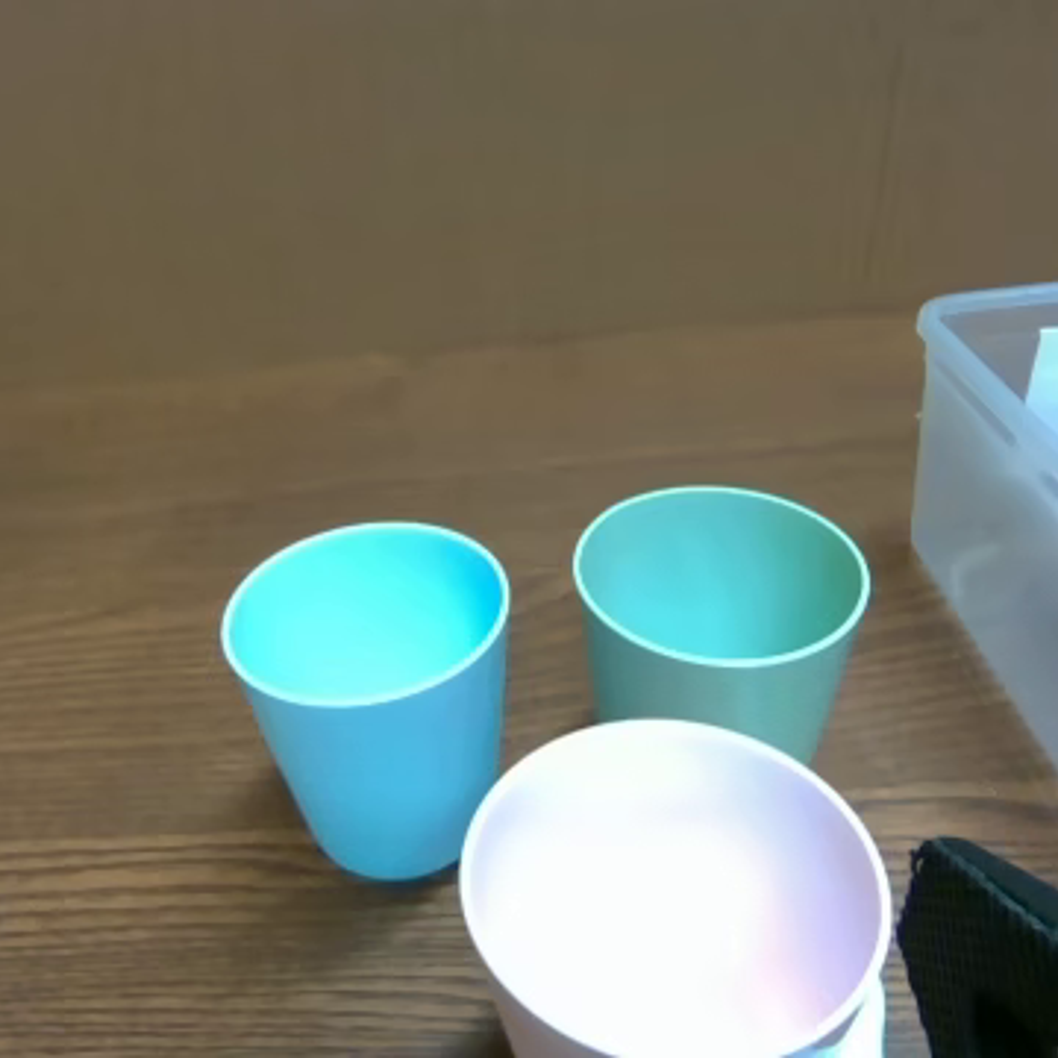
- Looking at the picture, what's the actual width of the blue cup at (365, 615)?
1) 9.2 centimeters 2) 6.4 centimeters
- 2) 6.4 centimeters
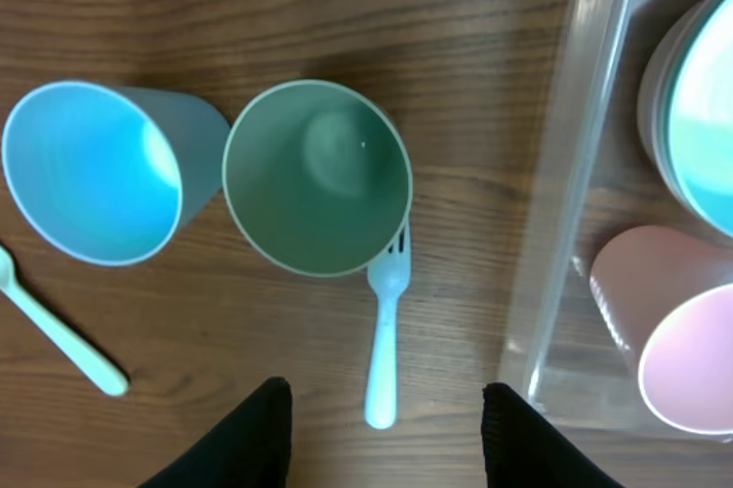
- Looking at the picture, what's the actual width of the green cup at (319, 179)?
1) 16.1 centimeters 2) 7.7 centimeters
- 2) 7.7 centimeters
